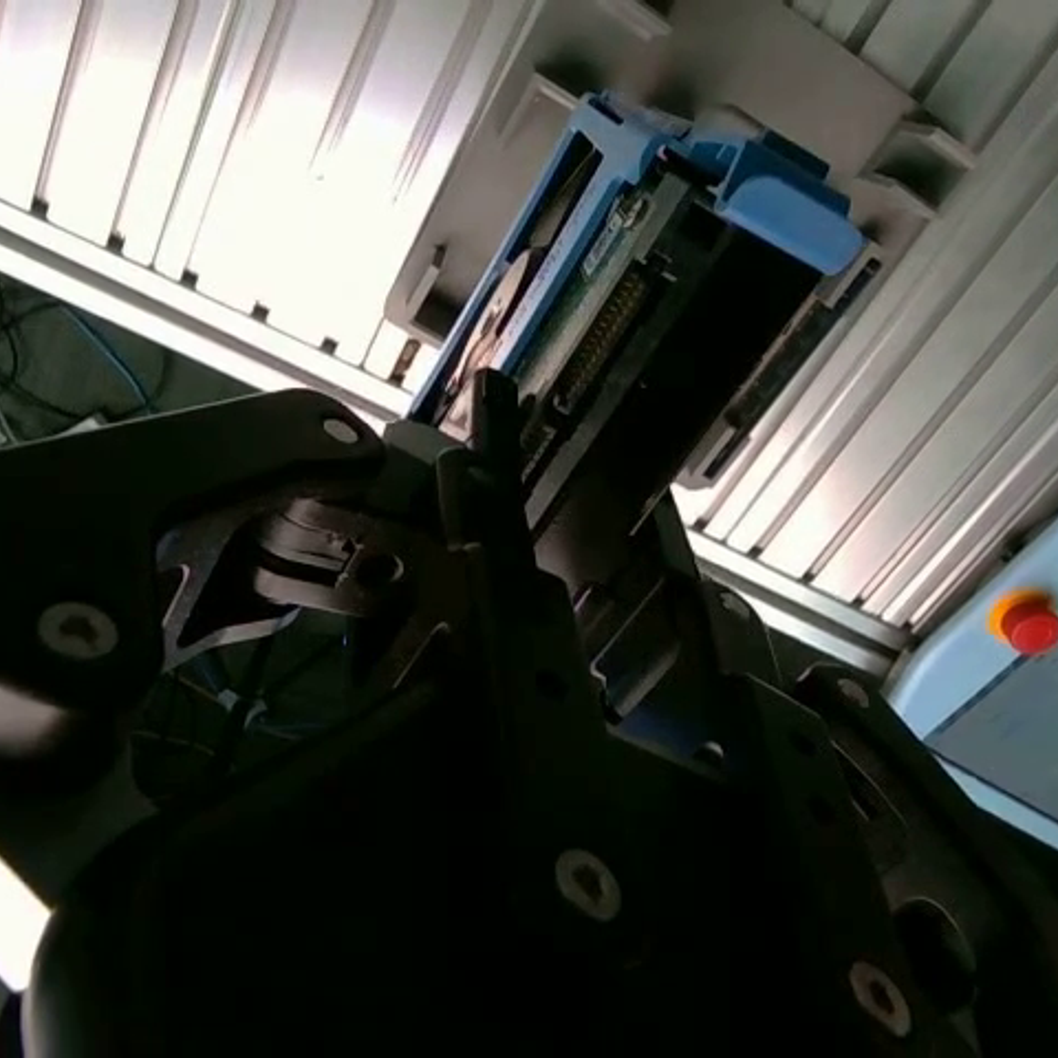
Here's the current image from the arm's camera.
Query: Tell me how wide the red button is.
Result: 2.9 centimeters
